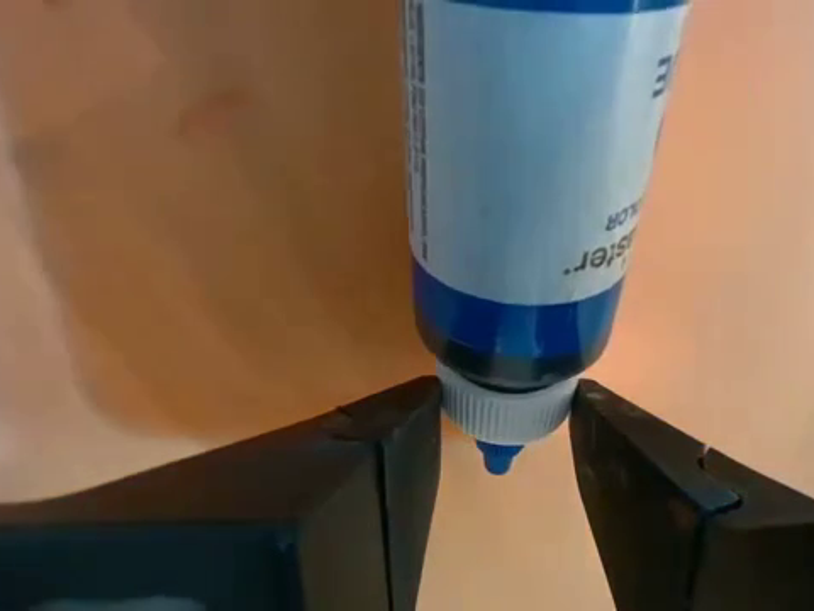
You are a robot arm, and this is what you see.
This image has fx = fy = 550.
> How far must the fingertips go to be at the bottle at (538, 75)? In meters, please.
0.066m
